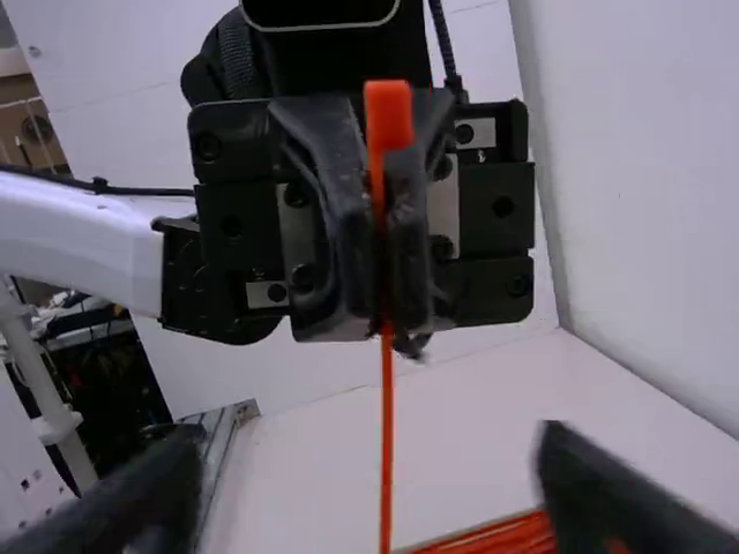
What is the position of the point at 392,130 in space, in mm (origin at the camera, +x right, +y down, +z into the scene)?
(4, -27, 82)

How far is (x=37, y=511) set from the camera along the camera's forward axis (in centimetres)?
32.8

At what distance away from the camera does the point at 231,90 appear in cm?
19.5

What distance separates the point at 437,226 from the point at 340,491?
576 millimetres

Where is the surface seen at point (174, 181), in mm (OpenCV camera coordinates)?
(-329, -169, 757)

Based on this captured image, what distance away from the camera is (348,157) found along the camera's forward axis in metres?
0.083

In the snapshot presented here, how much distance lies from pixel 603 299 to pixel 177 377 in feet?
2.536

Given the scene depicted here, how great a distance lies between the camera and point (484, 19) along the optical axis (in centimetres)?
75.2

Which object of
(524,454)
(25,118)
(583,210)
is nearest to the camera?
(524,454)

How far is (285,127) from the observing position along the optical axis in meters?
0.109

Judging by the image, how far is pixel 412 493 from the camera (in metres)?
0.573

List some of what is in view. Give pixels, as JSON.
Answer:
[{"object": "strap", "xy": [386, 462]}]

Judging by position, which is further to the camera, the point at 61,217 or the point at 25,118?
the point at 25,118

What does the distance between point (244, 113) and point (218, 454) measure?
2.311 feet

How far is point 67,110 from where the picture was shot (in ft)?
2.341

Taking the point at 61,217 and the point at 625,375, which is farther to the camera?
the point at 625,375

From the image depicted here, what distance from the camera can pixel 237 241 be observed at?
0.458 feet

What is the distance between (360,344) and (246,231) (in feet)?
2.402
